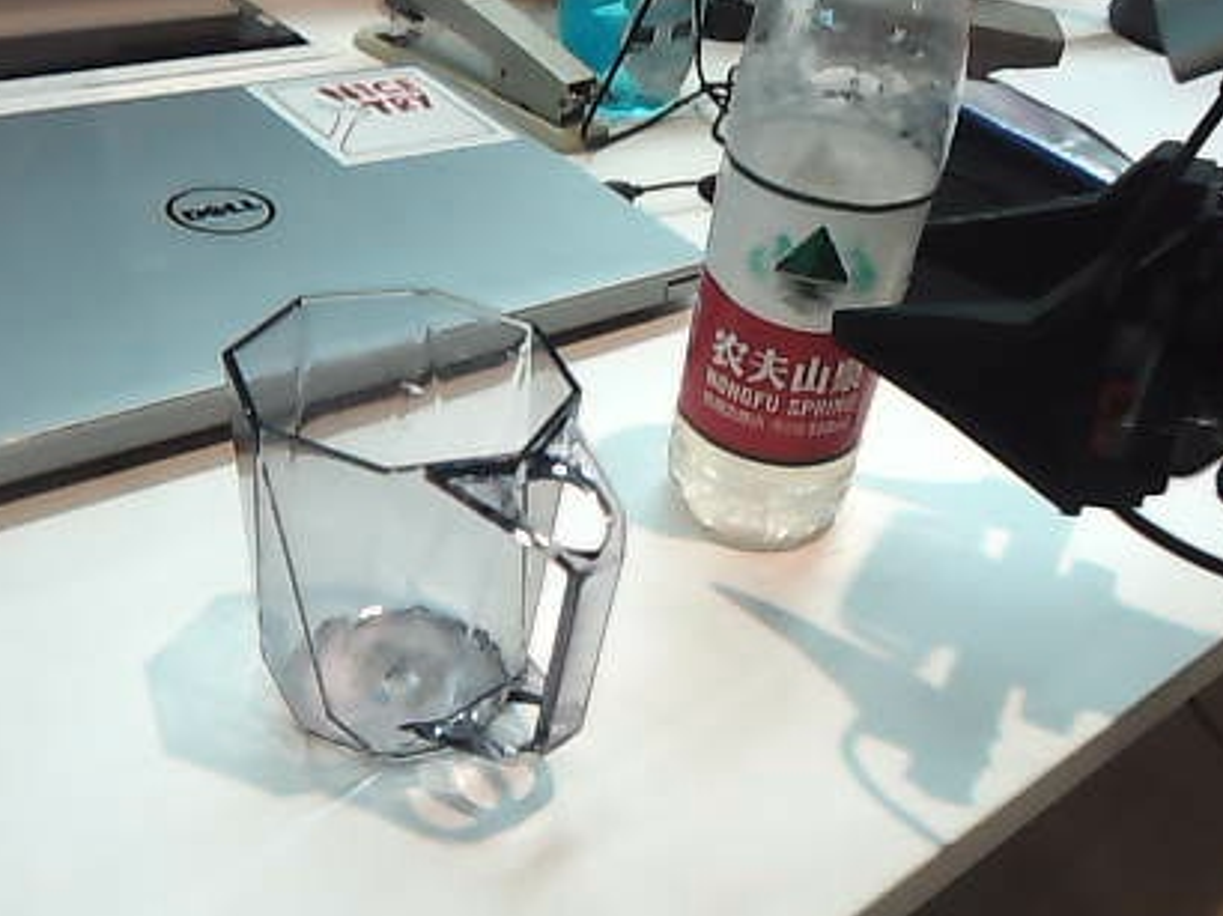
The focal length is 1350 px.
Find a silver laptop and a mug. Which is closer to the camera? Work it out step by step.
Silver laptop: pixel (129, 234), depth ≈ 50.6 cm
Mug: pixel (419, 529), depth ≈ 30.3 cm
Compare the depths: 30.3 < 50.6
Answer: mug
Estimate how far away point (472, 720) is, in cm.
35.2
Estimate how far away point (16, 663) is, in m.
0.36
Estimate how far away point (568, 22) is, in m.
0.70
